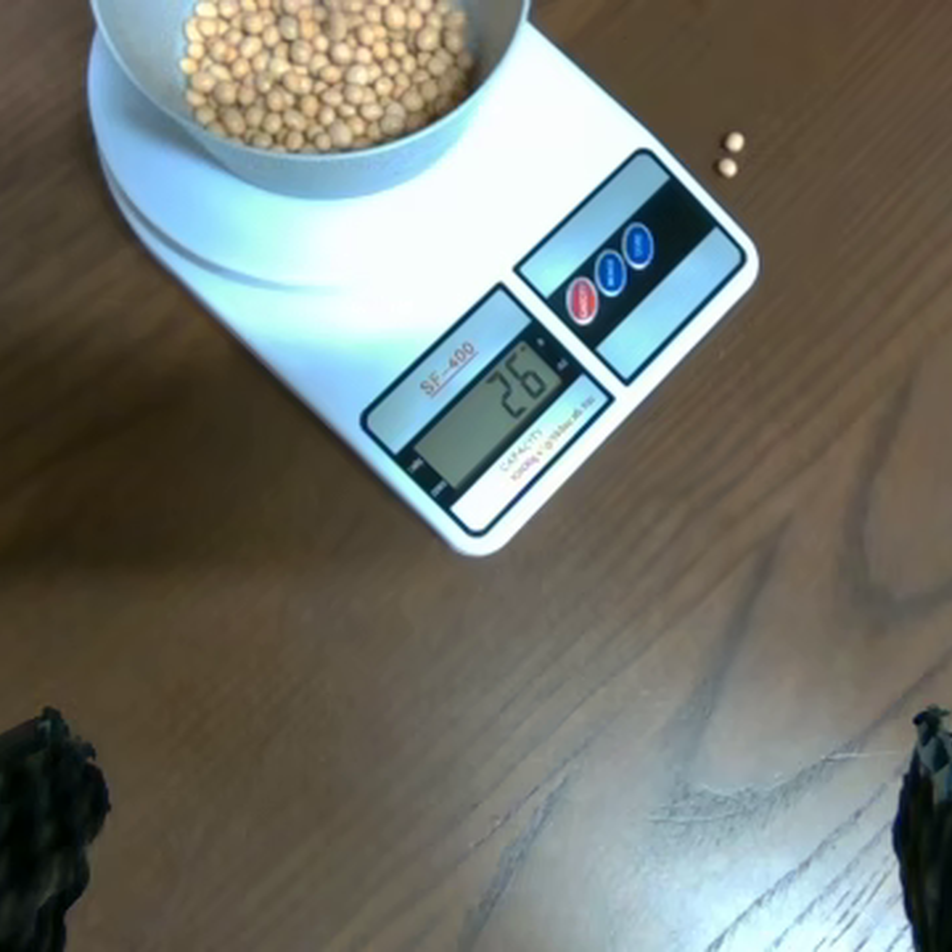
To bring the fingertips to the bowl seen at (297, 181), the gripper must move 6 centimeters to the left, 4 centimeters up and 18 centimeters forward.
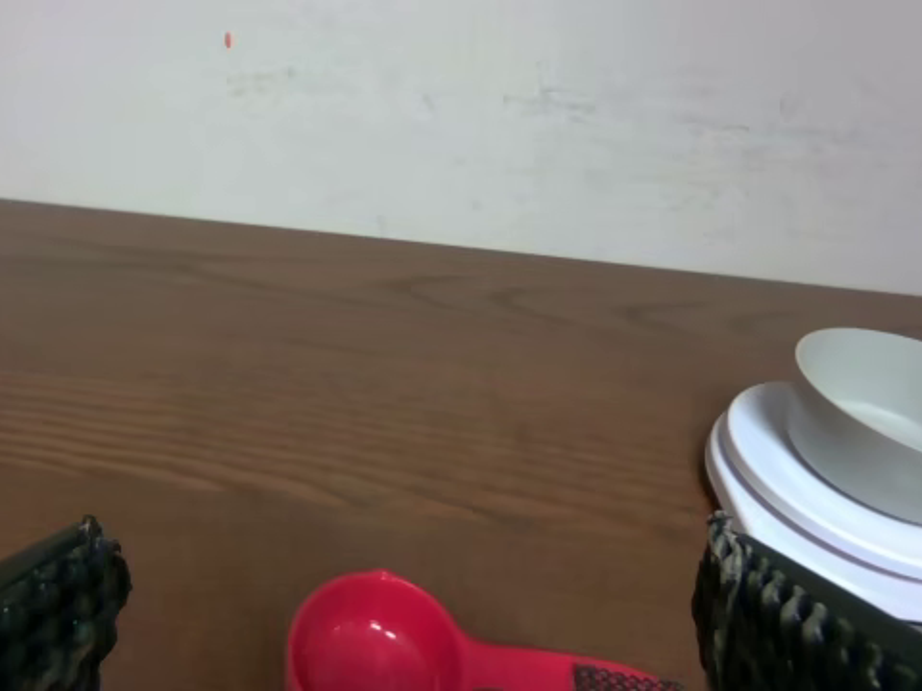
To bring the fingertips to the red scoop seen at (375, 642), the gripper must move 2 centimeters to the left, 14 centimeters down and 10 centimeters forward.
